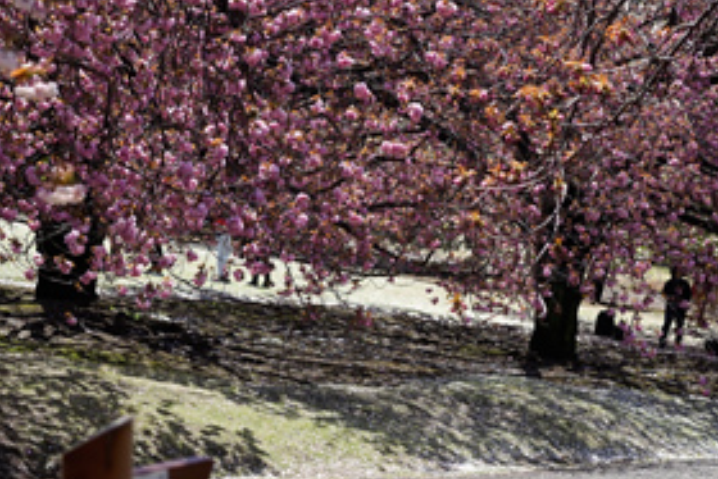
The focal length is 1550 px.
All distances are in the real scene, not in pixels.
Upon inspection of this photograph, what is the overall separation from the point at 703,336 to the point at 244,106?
78.0 ft

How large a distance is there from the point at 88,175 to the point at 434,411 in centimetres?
591

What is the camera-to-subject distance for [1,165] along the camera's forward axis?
12.2m

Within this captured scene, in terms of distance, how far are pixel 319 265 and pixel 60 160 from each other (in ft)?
13.5

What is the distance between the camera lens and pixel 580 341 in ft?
89.0

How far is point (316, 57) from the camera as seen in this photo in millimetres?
13045

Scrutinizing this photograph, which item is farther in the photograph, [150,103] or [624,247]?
[624,247]

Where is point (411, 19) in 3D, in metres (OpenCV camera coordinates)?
(0.51, -2.15, 15.02)

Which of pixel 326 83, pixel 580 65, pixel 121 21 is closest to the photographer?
pixel 580 65

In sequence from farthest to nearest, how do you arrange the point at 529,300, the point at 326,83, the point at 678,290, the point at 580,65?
the point at 678,290
the point at 529,300
the point at 326,83
the point at 580,65

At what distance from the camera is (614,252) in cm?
1925

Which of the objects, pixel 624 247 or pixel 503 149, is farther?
pixel 624 247

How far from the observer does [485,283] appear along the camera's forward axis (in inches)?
700

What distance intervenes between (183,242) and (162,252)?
1635 mm

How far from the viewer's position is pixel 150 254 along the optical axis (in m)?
13.4

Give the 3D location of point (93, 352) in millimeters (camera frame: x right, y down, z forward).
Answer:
(-3032, 1288, 17813)

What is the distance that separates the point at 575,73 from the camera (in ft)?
29.6

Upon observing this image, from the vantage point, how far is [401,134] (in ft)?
54.5

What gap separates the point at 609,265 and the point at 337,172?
716 cm

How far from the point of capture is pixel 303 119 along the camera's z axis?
1329 centimetres

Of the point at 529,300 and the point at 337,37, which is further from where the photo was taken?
the point at 529,300

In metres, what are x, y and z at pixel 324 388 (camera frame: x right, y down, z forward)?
(-0.37, 1.61, 16.83)

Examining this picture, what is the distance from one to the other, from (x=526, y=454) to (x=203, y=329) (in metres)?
7.35
